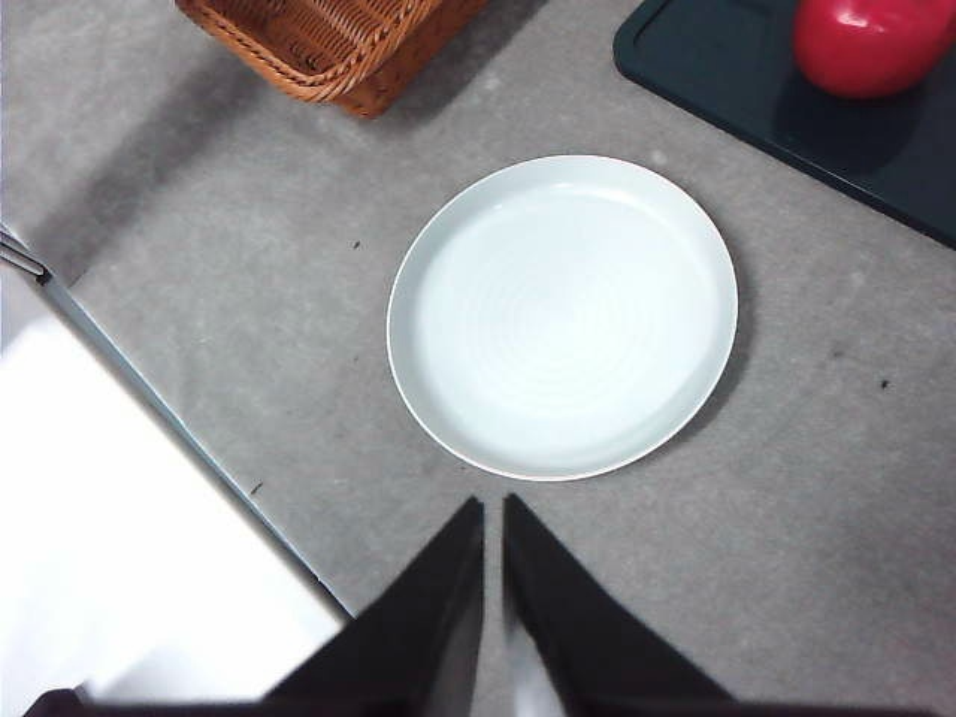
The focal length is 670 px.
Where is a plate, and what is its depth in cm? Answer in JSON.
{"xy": [565, 312], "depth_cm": 36.8}
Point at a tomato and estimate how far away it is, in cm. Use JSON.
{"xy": [870, 41], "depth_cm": 31.7}
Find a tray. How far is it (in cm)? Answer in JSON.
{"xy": [747, 76], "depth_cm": 38.6}
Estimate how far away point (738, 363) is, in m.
0.34
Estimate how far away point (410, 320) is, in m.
0.38
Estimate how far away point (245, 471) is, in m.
0.39
